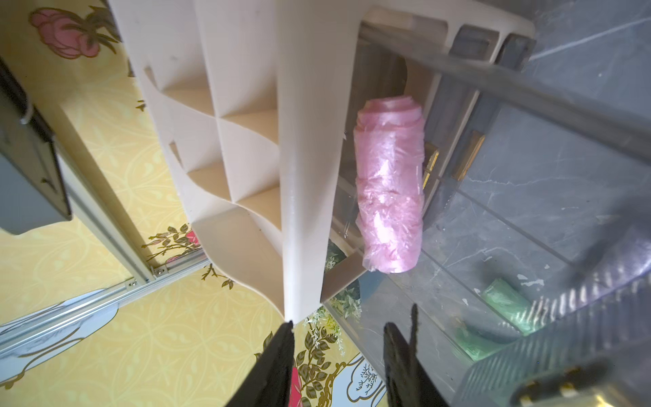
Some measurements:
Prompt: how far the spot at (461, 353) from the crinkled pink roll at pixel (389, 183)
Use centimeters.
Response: 39.6 cm

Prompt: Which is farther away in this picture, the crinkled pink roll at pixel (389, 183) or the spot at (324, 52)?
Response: the crinkled pink roll at pixel (389, 183)

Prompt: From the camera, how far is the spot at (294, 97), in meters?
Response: 0.082 m

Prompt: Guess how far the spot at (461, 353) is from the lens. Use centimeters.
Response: 38.4 cm

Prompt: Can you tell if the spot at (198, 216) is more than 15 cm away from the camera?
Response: yes

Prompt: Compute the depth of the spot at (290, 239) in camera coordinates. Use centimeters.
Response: 12.7 cm

